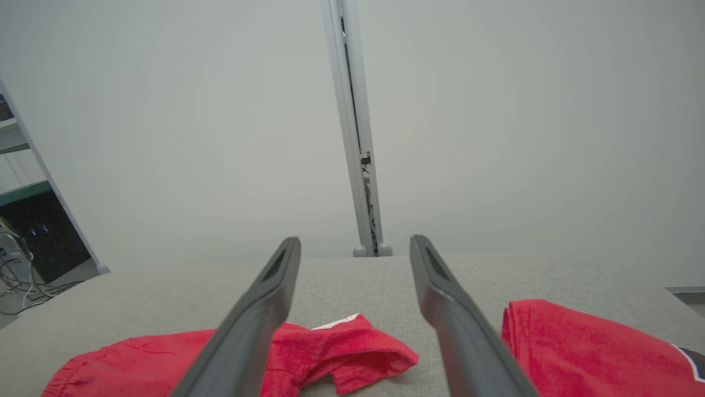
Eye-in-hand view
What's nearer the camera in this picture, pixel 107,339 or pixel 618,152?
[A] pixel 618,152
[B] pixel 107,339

B

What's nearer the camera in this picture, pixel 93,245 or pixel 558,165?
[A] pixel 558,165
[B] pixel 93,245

A

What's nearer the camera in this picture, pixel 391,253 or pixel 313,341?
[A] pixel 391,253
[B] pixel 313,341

B

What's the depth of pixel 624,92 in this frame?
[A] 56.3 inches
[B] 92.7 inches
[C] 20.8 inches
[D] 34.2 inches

C

